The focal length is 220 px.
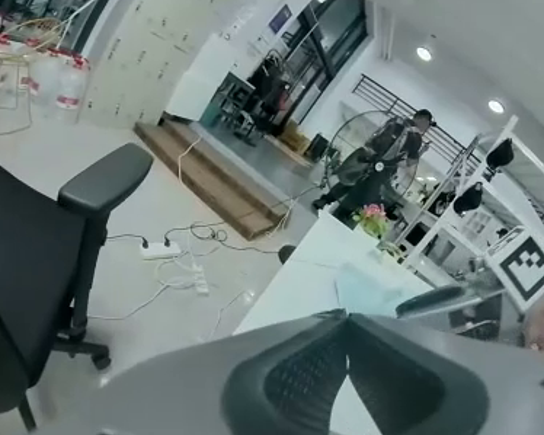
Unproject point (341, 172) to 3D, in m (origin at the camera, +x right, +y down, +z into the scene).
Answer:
(0.472, -0.321, 1.466)

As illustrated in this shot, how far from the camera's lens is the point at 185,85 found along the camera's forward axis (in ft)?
7.58

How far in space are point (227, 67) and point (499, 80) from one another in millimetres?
3086

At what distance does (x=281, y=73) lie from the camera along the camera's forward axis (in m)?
3.40

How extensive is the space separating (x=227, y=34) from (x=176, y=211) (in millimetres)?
2129

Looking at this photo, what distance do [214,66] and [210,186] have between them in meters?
1.54

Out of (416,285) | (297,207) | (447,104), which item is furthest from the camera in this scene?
(447,104)

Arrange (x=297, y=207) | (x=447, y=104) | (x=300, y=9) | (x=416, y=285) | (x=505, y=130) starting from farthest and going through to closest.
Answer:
(x=447, y=104) → (x=300, y=9) → (x=297, y=207) → (x=505, y=130) → (x=416, y=285)

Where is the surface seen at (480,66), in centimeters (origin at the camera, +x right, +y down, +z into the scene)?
(188.8, -152.7, 120.2)

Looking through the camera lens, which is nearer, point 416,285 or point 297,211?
point 416,285

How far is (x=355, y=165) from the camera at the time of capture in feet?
4.71

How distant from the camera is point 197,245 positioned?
4.846 ft

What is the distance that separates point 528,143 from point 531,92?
14.924ft

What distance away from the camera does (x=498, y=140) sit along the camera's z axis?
0.92 meters

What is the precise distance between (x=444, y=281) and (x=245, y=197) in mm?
1953

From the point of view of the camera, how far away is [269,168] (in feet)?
9.65

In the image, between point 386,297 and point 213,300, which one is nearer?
point 386,297

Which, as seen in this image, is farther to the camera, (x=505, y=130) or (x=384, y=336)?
(x=505, y=130)

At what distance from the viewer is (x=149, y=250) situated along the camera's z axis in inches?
46.83

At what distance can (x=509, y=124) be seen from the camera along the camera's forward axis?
85.7 cm

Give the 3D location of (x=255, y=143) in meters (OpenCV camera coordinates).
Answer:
(-0.313, -1.231, 3.674)

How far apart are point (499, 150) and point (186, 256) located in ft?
7.03

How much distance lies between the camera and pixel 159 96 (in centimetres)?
220.7
